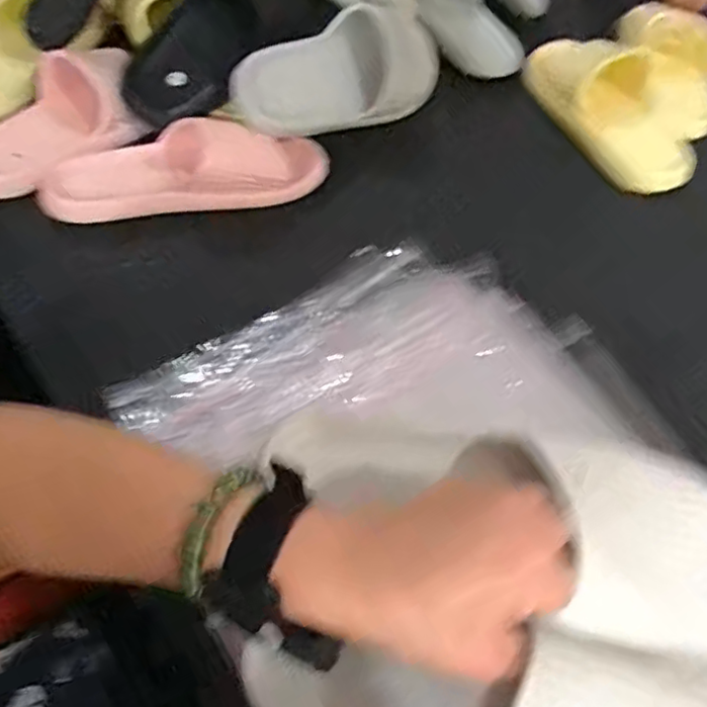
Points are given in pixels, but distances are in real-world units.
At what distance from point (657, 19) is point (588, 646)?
0.781m

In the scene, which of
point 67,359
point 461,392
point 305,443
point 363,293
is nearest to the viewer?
point 305,443

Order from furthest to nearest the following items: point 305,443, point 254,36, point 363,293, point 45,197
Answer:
point 254,36 → point 45,197 → point 363,293 → point 305,443

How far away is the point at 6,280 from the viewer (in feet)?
2.607

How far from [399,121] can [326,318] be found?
0.286 m

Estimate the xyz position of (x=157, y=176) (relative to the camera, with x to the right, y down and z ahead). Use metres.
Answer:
(-0.191, -0.172, 0.651)

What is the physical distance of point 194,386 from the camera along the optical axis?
0.519 m

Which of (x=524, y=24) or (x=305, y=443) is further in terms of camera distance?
(x=524, y=24)

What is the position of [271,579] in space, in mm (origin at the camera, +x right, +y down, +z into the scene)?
(-35, 97, 284)

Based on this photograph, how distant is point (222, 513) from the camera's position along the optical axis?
29.0cm

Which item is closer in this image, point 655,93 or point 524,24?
point 655,93

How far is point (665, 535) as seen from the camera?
332 millimetres

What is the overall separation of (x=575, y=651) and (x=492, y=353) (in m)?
0.278

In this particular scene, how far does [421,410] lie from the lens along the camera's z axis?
1.656 feet

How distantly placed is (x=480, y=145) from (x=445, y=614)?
1.937 feet

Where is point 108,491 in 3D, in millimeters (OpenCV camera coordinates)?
(-122, 69, 329)

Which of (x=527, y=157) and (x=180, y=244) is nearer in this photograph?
(x=180, y=244)

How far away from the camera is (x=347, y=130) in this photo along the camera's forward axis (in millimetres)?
694

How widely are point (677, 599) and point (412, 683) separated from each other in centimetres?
13.5

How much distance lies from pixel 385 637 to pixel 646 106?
0.697 m

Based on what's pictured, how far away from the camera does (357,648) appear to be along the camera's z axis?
0.343m

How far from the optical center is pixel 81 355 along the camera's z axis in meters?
0.822

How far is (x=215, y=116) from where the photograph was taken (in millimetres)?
659
